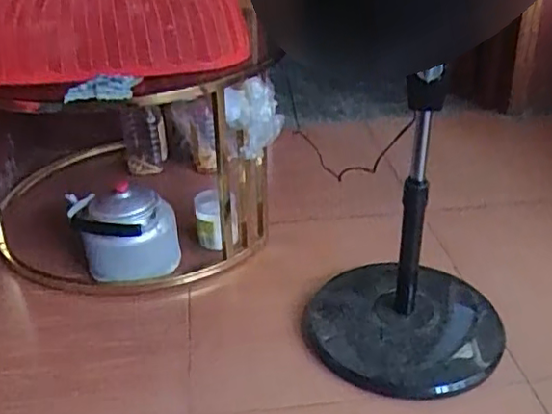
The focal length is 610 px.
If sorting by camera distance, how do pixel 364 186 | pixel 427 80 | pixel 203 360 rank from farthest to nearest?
pixel 364 186 → pixel 203 360 → pixel 427 80

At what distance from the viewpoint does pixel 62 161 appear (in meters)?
1.847

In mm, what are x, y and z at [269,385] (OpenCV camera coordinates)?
(-12, 321, 1094)

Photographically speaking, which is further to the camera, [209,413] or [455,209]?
[455,209]

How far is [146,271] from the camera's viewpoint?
131.6 centimetres

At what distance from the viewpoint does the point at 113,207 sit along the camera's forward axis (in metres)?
1.260

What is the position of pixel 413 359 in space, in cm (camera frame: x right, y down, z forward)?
(25.4, 28.2, 113.6)

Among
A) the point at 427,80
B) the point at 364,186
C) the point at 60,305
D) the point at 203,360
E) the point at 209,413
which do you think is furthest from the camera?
the point at 364,186

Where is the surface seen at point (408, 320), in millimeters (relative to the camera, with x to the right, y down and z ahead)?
(248, 211, 1146)

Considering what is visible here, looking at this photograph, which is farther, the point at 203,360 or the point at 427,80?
the point at 203,360

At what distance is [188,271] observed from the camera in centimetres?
135.8

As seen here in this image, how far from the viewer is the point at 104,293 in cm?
127.2

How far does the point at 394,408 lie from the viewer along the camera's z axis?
1034mm

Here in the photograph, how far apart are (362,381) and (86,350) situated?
0.543 metres

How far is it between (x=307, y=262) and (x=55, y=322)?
57.1 cm

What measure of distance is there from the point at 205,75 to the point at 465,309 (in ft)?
2.324

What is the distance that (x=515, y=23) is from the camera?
1934 millimetres

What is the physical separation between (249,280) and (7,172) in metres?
0.748

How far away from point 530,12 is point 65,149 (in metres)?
1.524

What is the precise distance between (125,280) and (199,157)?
2.122ft

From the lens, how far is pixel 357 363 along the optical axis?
1.103 meters

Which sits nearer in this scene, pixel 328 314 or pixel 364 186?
pixel 328 314

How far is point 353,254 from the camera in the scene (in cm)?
143.6
